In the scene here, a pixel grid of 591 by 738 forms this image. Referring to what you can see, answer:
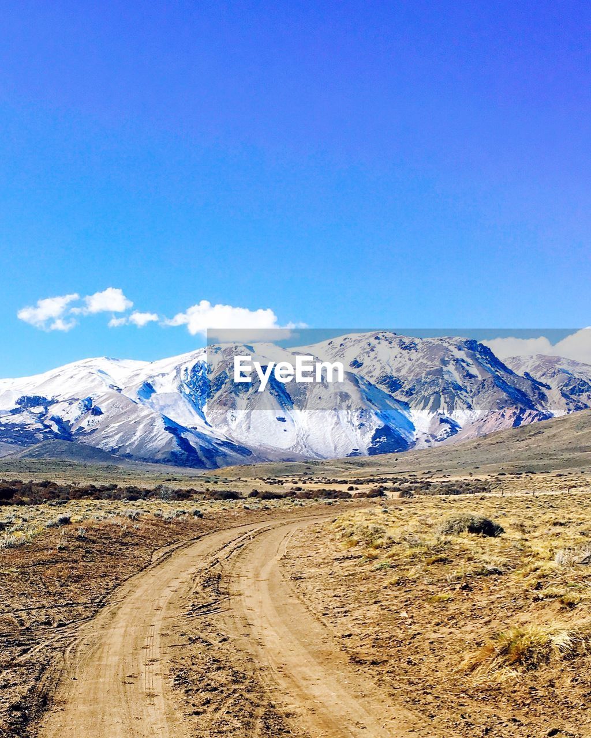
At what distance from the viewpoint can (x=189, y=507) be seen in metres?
43.1

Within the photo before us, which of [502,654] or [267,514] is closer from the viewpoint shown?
[502,654]

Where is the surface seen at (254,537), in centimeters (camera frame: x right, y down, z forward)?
(-203, 841, 2703)

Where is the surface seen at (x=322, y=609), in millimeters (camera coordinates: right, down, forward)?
(644, 5656, 12734)

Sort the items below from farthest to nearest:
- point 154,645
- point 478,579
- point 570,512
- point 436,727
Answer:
point 570,512 > point 478,579 > point 154,645 > point 436,727

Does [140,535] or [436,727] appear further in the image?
[140,535]

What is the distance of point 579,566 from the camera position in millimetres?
12219

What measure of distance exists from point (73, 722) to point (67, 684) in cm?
145

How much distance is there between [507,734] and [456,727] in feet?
1.97

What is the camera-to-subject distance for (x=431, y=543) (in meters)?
17.0

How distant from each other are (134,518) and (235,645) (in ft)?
67.8

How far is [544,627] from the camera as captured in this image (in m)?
8.91

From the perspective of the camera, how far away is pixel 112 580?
15992mm

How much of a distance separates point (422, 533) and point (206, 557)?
8.25m

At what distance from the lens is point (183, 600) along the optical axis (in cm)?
1377

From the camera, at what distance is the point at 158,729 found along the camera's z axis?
7.02m

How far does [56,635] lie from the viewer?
35.8 ft

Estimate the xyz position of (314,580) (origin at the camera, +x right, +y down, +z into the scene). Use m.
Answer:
(0.55, 6.23, 15.93)

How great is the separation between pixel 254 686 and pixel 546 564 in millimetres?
7818

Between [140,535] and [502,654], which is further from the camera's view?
[140,535]

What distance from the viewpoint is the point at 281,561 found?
19734mm

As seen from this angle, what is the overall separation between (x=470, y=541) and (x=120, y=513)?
22.1 meters

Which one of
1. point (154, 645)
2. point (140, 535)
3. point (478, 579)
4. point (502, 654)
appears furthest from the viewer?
point (140, 535)
